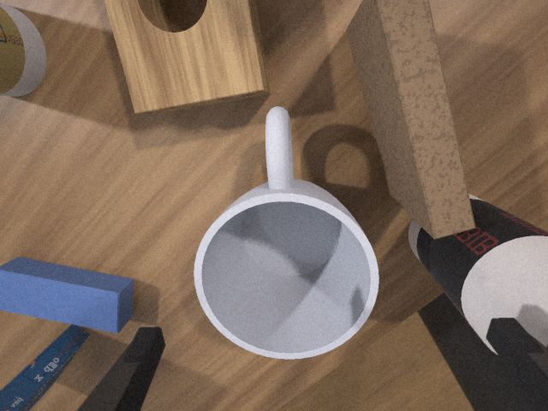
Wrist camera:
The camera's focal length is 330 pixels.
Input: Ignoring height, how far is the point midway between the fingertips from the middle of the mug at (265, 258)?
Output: approx. 1.7 centimeters
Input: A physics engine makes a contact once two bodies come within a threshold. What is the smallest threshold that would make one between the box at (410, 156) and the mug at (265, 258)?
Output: approx. 2.3 centimeters
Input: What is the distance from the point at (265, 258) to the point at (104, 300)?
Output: approx. 10.3 centimeters
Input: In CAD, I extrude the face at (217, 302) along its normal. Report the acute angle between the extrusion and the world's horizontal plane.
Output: approx. 2 deg
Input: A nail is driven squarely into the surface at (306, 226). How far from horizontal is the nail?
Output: approx. 90 deg
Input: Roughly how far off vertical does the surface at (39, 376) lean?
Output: approx. 0 deg
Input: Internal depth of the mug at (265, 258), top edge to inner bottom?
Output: approx. 6.1 centimeters
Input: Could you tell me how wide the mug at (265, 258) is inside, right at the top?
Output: approx. 7.2 centimeters
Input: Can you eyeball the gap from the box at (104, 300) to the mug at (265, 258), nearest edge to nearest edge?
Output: approx. 7.4 centimeters
